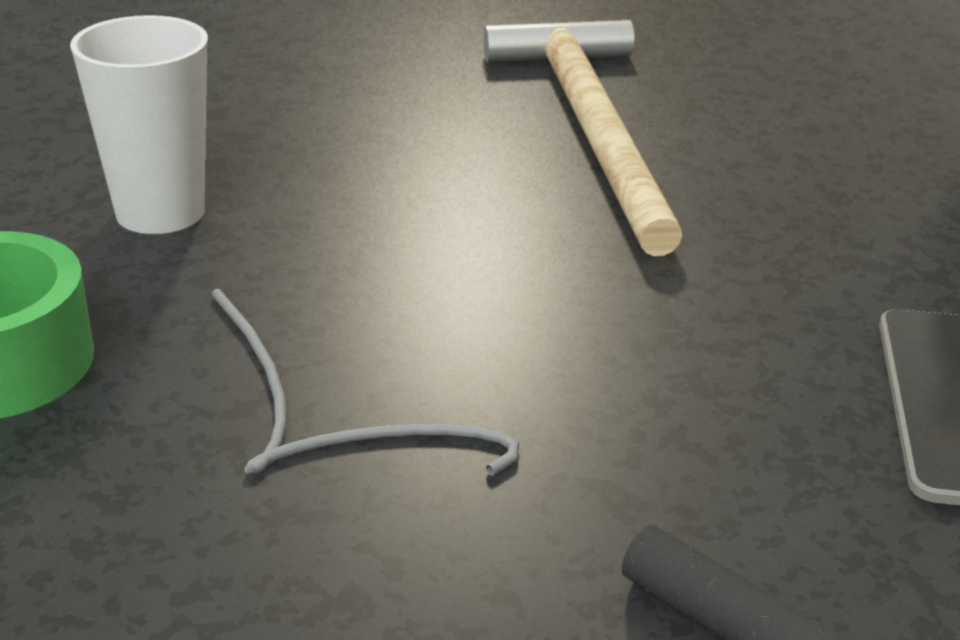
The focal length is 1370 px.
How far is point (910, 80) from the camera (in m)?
1.017
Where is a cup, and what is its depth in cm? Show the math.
Pixel: (148, 116)
Edges: (139, 16), (139, 231)
Span in the image = 231 - 16 = 215 px
Actual span ≈ 12.4 cm
Depth = focal length × actual span / span in the image = 1370 × 12.4 / 215 = 79.0 cm
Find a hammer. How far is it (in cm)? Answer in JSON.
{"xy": [595, 112], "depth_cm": 90.2}
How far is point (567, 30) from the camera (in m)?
1.020
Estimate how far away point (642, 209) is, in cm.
79.5
